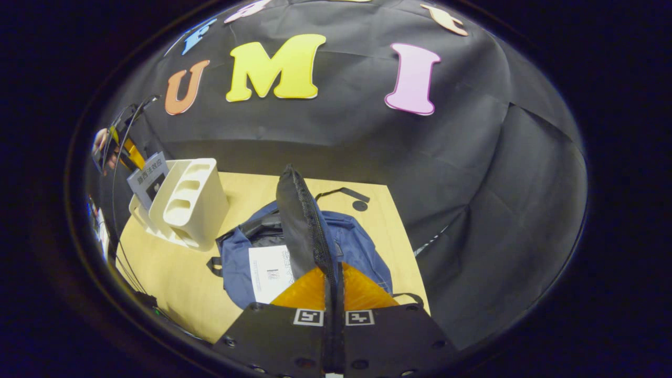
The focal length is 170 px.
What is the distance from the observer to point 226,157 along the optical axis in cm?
61.1

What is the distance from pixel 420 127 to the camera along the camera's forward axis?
1.516 ft

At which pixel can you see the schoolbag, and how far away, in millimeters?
[362,247], 410 millimeters

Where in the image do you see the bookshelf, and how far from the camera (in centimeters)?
(191, 205), 30.4 centimeters

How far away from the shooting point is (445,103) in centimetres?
36.9

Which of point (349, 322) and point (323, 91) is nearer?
point (349, 322)

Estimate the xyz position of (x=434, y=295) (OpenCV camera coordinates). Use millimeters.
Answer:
(615, 617, 765)

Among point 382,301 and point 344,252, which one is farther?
point 344,252

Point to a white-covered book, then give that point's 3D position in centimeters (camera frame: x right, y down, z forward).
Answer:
[269,270], at (-14.8, 17.2, 35.7)

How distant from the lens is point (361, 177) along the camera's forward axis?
0.680 metres

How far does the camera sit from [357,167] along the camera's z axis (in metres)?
0.640

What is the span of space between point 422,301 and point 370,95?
66.0 cm

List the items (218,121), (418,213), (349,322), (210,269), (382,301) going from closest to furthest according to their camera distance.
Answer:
1. (349,322)
2. (382,301)
3. (210,269)
4. (218,121)
5. (418,213)

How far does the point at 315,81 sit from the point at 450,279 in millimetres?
1160

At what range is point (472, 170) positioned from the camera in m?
0.518

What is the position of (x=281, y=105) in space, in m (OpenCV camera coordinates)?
(-0.171, -0.378, 0.469)

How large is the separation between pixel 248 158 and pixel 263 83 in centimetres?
34.7

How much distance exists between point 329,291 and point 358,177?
621 mm

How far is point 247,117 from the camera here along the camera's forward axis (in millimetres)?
499

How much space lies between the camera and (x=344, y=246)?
418 millimetres
